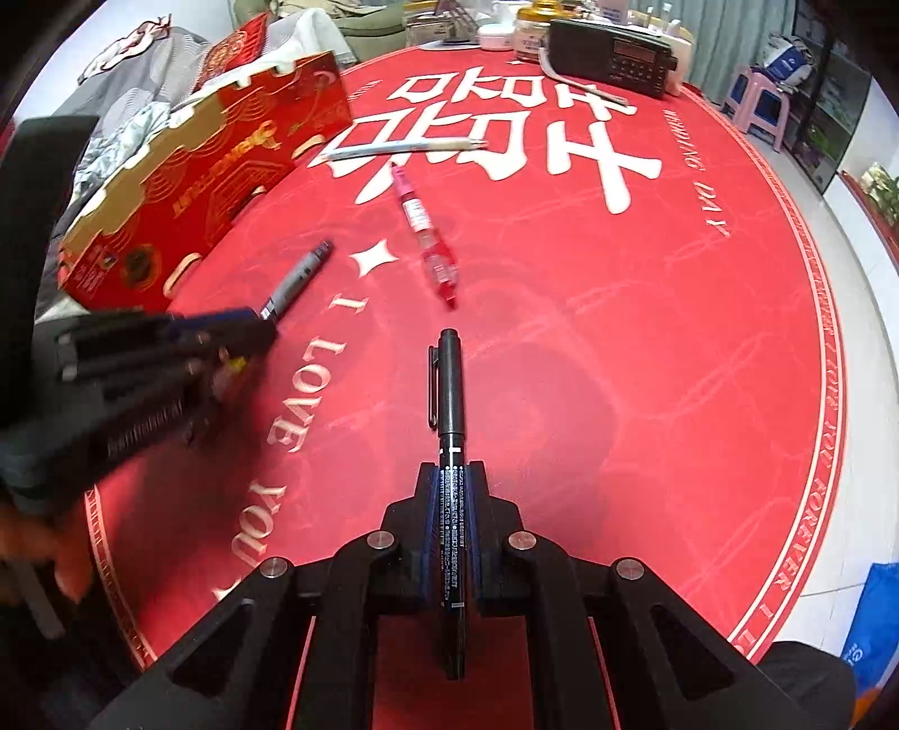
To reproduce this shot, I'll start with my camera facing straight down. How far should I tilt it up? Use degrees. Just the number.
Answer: 27
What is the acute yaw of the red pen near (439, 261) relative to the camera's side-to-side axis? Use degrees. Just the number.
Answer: 72
